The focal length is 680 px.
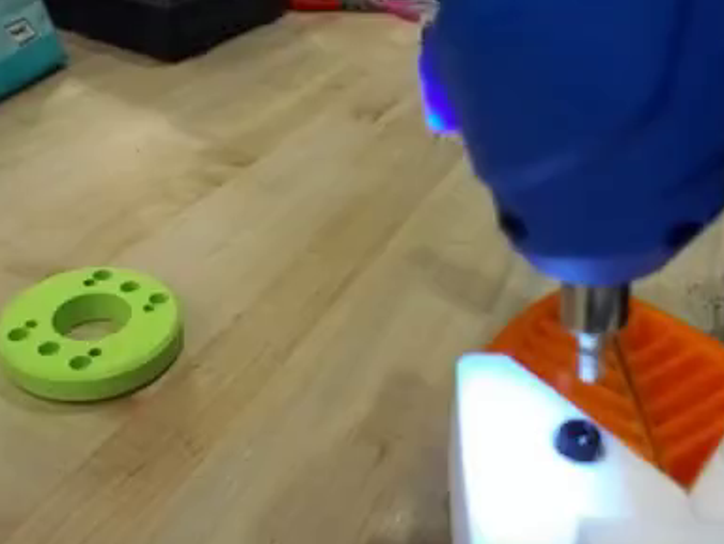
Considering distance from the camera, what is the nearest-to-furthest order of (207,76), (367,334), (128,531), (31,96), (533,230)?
(533,230)
(128,531)
(367,334)
(31,96)
(207,76)

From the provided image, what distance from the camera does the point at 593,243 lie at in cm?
9.6

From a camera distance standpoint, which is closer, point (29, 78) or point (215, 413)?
point (215, 413)

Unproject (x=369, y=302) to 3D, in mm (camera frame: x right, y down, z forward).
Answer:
(5, 19, 438)

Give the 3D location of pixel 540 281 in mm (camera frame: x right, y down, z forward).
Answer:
(127, 7, 475)

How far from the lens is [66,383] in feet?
1.124

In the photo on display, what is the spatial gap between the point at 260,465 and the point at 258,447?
0.035 ft

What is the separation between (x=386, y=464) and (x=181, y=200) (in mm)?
264

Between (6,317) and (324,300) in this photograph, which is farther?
(324,300)

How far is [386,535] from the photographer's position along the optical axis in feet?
1.016

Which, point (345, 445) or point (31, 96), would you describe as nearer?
point (345, 445)

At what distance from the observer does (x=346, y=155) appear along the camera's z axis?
590mm

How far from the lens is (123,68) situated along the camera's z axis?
67.8 centimetres

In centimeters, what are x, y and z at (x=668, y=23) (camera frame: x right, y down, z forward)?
(3.5, -2.9, 7.6)

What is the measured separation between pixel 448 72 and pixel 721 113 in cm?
3.6

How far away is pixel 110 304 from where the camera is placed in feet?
1.290

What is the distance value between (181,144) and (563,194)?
20.45 inches

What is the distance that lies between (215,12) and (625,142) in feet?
2.343

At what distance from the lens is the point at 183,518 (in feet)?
1.016

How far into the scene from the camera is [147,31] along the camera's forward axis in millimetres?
685

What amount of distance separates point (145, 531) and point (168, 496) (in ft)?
0.062

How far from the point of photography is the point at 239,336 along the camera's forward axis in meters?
0.404

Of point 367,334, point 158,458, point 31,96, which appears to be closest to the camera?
point 158,458
